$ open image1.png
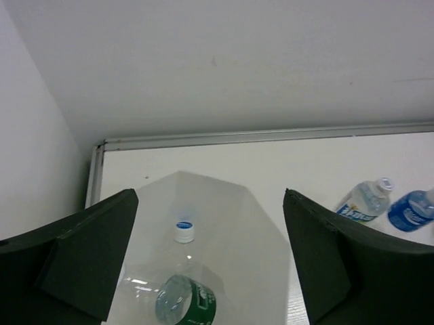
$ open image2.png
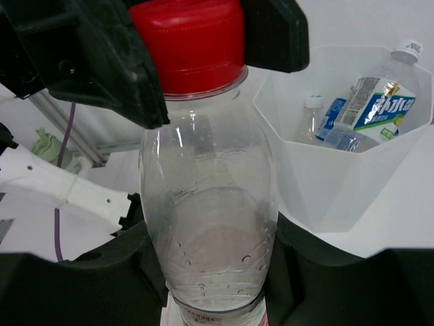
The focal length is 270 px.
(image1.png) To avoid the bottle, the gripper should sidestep left.
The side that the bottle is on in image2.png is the right.
